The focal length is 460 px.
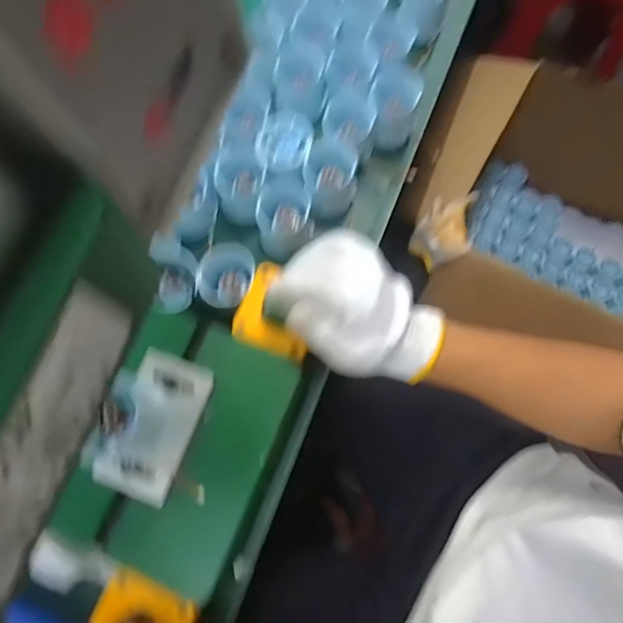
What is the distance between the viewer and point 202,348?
1.273ft

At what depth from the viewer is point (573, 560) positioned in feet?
1.051

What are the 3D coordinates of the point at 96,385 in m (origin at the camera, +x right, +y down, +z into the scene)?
(-0.059, 0.020, 0.126)

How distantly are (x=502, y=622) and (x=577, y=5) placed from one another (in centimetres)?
180.2

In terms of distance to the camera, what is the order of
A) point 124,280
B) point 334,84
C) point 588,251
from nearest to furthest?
point 124,280 → point 334,84 → point 588,251

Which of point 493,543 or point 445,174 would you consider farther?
point 445,174

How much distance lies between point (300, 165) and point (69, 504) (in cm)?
35.9

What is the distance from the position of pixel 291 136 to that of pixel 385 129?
0.361ft

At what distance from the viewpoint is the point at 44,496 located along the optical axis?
118mm

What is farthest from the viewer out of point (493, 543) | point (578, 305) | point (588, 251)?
point (588, 251)

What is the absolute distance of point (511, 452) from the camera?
552mm

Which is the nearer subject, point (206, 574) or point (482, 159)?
point (206, 574)

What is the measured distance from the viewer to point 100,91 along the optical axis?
107 millimetres

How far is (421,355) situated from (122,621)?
30.2 centimetres

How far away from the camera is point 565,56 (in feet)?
5.352

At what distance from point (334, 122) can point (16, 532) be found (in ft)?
1.483

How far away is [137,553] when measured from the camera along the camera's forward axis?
13.78 inches

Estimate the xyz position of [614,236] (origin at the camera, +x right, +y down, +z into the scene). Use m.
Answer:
(0.793, -0.196, 1.209)

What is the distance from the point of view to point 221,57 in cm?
16.1

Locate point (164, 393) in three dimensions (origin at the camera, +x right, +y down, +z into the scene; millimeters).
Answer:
(-119, 66, 372)

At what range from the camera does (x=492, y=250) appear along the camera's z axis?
1.134m

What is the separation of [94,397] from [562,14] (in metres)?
1.969
